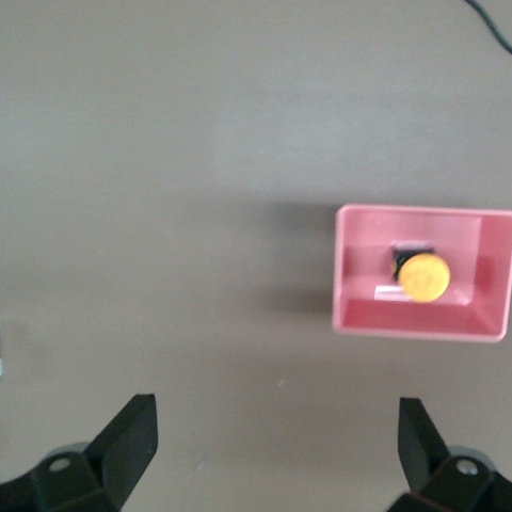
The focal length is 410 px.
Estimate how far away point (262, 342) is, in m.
0.44
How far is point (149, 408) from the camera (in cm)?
14.4
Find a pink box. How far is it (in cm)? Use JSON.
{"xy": [475, 240], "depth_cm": 40.2}
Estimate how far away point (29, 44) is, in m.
0.40
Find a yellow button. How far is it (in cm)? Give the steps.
Position in the image: (426, 274)
Endpoints: (407, 294), (442, 259)
Size in pixels = √((442 − 407)² + (294 − 259)²) = 49 px
Actual size ≈ 3.9 cm
Distance = focal length × actual size / size in pixels = 410 × 3.9 / 49 = 32.6 cm
